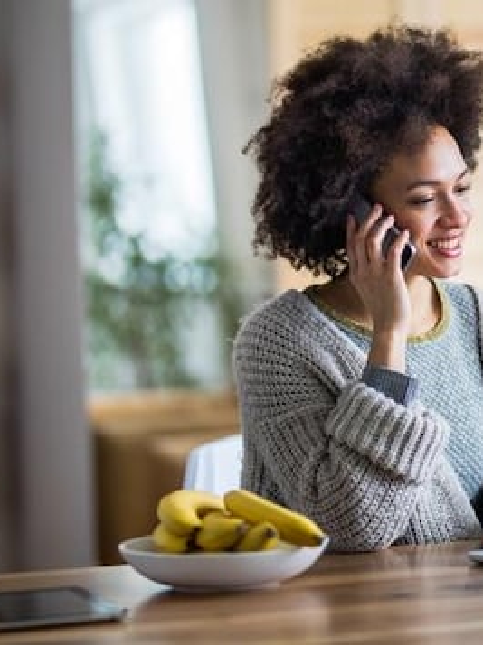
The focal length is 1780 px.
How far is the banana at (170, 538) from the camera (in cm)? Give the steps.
Edges: (152, 531), (186, 551)
True size ≈ 4.7 cm
Size in pixels = √((186 - 152)² + (551 - 531)²) = 39 px
Distance from the camera = focal length · true size / size in pixels = 1780 · 4.7 / 39 = 214.5 cm
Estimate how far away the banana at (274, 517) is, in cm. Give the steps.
Edges: (223, 497), (323, 541)
True size ≈ 13.0 cm
Size in pixels = √((323 - 223)² + (541 - 497)²) = 109 px
Distance from the camera = focal length · true size / size in pixels = 1780 · 13.0 / 109 = 212.3 cm
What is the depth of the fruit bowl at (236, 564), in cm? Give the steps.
Edges: (117, 549), (324, 552)
True size ≈ 23.9 cm
Size in pixels = √((324 - 117)² + (552 - 549)²) = 207 px
Distance from the camera = focal length · true size / size in pixels = 1780 · 23.9 / 207 = 205.5 cm
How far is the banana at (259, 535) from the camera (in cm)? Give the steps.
Edges: (235, 545), (278, 540)
True size ≈ 5.0 cm
Size in pixels = √((278 - 235)² + (545 - 540)²) = 43 px
Distance from the camera = focal length · true size / size in pixels = 1780 · 5.0 / 43 = 207.0 cm
